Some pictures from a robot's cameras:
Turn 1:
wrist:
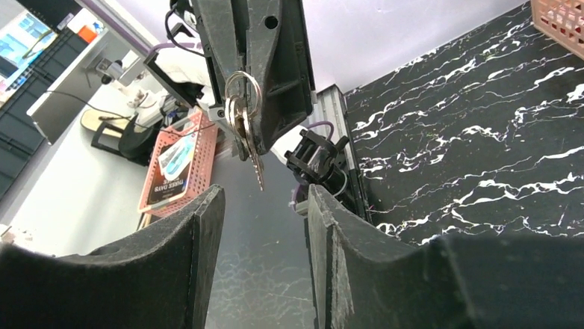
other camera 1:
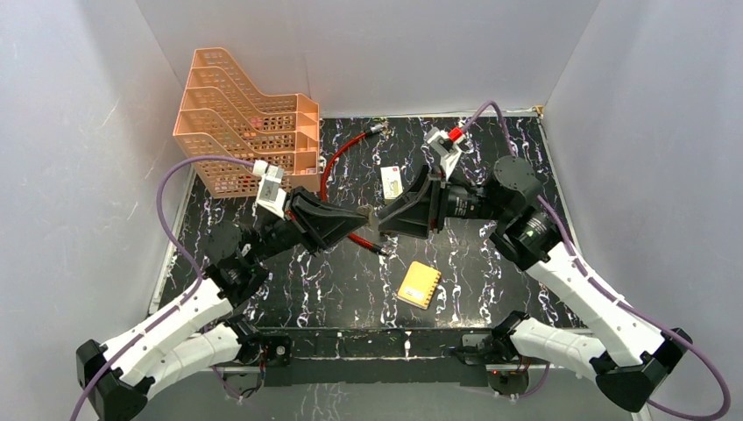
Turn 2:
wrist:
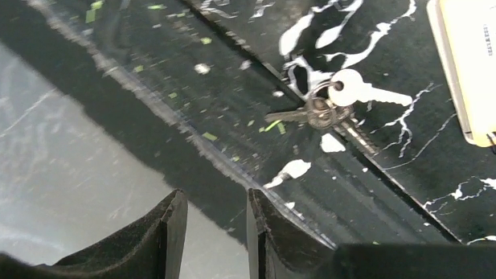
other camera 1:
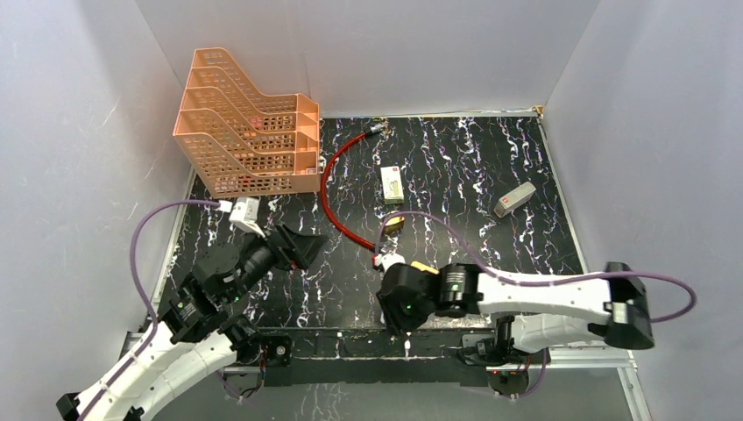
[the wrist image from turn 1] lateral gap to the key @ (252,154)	0.6 centimeters to the left
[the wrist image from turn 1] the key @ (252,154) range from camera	15.4 centimeters
